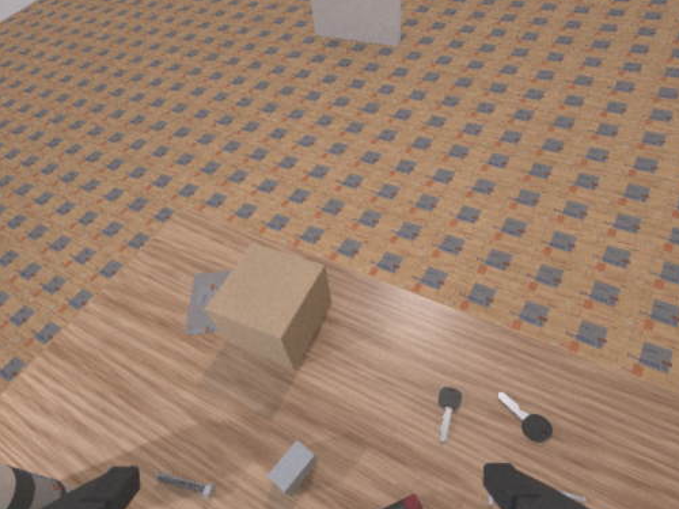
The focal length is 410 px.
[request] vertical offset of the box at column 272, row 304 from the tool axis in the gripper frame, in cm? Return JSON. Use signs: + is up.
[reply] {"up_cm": 1.8}
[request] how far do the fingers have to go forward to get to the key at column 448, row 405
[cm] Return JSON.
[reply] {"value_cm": 24.0}
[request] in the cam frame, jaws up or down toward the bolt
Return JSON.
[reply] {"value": "down"}
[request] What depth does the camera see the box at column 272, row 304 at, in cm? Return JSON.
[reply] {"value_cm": 38.3}
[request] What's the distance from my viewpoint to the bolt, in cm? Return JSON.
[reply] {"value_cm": 36.3}
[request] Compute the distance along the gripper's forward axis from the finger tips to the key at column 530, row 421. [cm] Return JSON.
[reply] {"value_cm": 22.1}
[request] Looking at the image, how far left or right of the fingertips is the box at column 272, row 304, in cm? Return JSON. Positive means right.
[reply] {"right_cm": -3.6}
